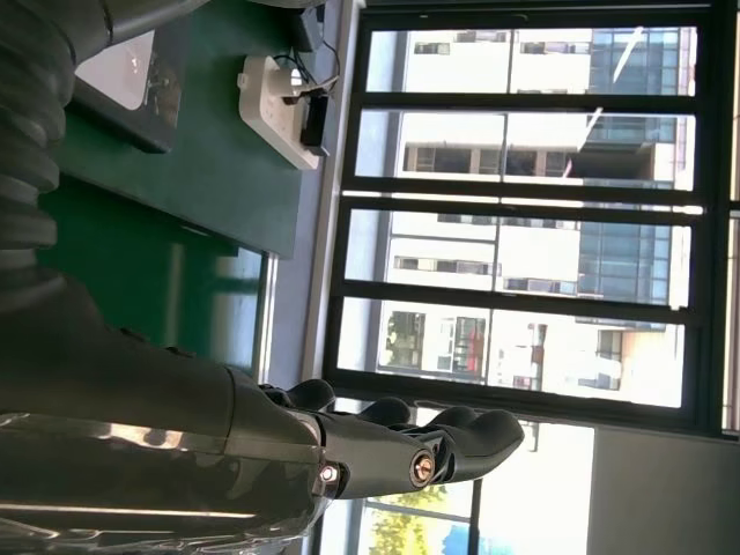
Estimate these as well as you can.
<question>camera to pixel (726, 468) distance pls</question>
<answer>Roughly 2.46 m</answer>
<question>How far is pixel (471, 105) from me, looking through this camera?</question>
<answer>Roughly 3.08 m</answer>
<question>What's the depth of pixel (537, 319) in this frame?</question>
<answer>Roughly 2.86 m</answer>
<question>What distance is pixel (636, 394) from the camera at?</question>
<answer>Roughly 2.66 m</answer>
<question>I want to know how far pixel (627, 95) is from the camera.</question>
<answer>Roughly 2.82 m</answer>
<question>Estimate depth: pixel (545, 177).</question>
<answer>Roughly 2.92 m</answer>
